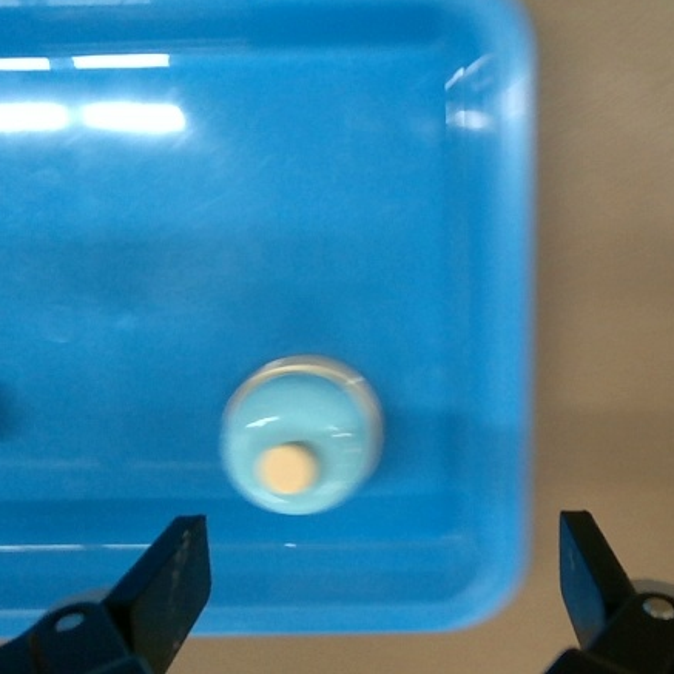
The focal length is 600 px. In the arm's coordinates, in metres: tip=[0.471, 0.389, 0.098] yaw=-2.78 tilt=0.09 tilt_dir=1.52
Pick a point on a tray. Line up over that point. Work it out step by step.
Tray: pixel (212, 168)
Spot straight below the gripper: (403, 398)
Error right in the picture ≈ -0.076 m
Error up in the picture ≈ 0.099 m
Picture right, in the arm's axes = (cos(yaw), sin(yaw)) = (cos(-2.78), sin(-2.78)) = (-0.935, -0.354)
Picture up, in the arm's axes = (-sin(yaw), cos(yaw)) = (0.354, -0.935)
Move = error right × picture right + error up × picture up = -0.076 × (-0.935, -0.354) + 0.099 × (0.354, -0.935) = (0.106, -0.066) m
Goal = tip + move = (0.471, 0.389) + (0.106, -0.066) = (0.577, 0.323) m
Length of the move = √(0.106² + (-0.066)²) = 0.125 m
Lined up before the move (within 0.02 m)? 0.125 ≥ 0.02, so no
